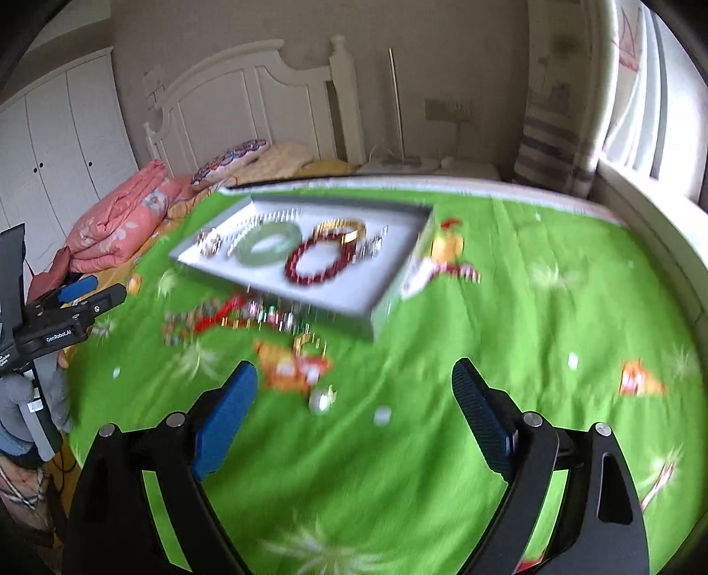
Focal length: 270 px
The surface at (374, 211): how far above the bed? 15 mm
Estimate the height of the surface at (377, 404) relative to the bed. 0 mm
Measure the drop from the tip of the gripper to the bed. 48 mm
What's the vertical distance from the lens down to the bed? 162 mm
